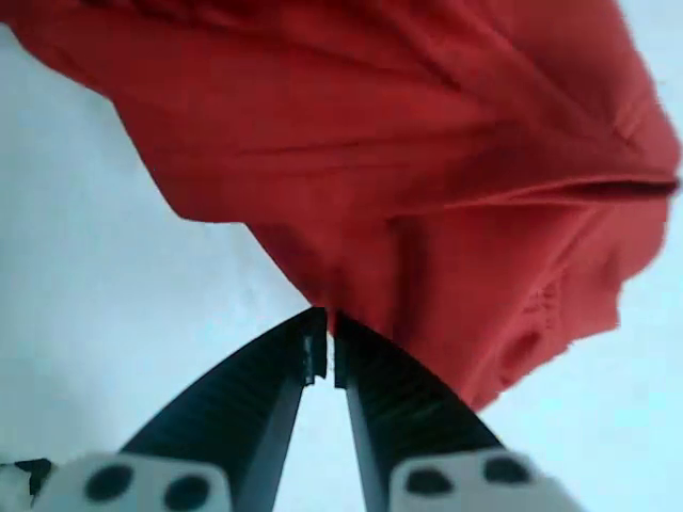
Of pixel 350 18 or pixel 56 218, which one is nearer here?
pixel 350 18

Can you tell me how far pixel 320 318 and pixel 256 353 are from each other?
0.95 inches

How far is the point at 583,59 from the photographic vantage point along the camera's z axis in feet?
0.400

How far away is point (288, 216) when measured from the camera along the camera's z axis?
5.64 inches

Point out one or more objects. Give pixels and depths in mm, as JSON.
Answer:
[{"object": "red shirt", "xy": [427, 139], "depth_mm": 136}]

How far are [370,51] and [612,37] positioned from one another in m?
0.060

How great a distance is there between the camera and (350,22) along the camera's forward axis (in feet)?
0.406

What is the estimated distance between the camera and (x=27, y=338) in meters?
0.168

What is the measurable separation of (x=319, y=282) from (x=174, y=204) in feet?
0.161

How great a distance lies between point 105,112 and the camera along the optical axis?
137 millimetres

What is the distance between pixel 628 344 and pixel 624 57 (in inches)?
3.70

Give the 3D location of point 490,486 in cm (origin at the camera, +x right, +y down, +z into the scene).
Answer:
(2.0, 3.5, 7.2)

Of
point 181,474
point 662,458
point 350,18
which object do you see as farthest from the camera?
point 662,458

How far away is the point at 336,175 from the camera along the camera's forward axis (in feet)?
0.461

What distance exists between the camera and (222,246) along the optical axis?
0.152m

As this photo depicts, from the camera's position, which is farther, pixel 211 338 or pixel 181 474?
pixel 211 338

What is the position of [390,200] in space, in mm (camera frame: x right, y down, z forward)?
(11, -17, 140)

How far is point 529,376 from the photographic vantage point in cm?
16.9
